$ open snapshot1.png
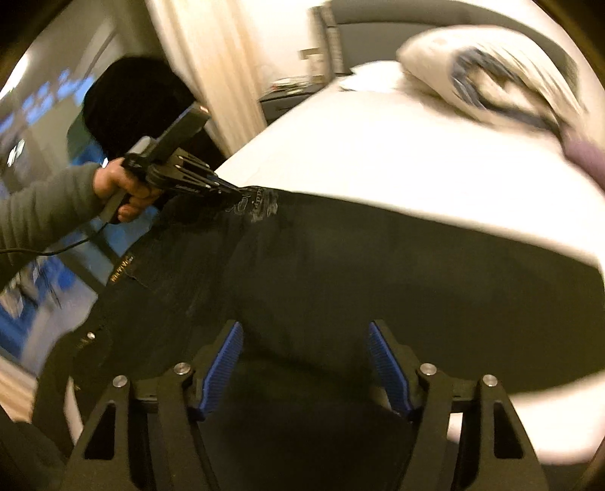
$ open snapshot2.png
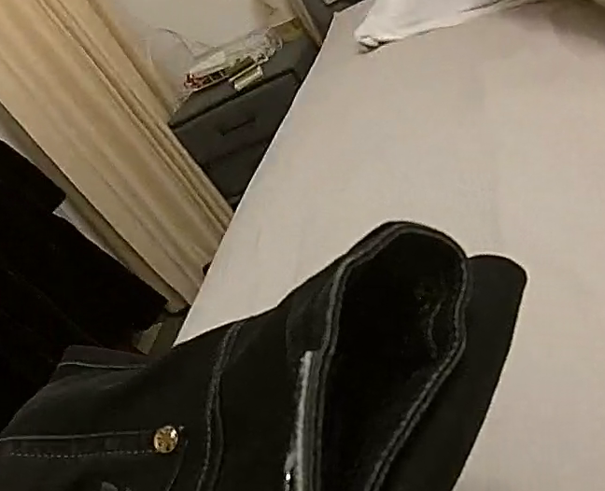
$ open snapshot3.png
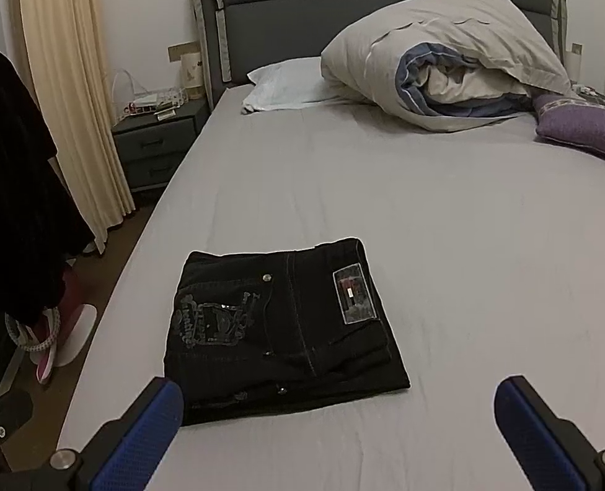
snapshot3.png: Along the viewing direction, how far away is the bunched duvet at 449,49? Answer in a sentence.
It's about 100.7 cm away.
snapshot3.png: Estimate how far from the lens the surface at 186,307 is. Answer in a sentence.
I'd say 51.2 cm.
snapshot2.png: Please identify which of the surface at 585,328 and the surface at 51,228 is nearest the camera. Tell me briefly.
Going with the surface at 585,328.
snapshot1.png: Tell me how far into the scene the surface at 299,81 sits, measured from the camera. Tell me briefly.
Somewhere near 144.9 cm.
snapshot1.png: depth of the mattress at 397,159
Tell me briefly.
43.8 cm, roughly.
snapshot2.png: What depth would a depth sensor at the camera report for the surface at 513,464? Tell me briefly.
Depth: 33.0 cm.
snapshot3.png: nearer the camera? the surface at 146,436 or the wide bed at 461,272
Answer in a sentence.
Pretty sure it's the surface at 146,436.
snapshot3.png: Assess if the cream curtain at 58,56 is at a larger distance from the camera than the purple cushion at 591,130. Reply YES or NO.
YES
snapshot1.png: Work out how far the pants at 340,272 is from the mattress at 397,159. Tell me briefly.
Estimated: 33.7 cm.
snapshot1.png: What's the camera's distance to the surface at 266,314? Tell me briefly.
24.2 cm.
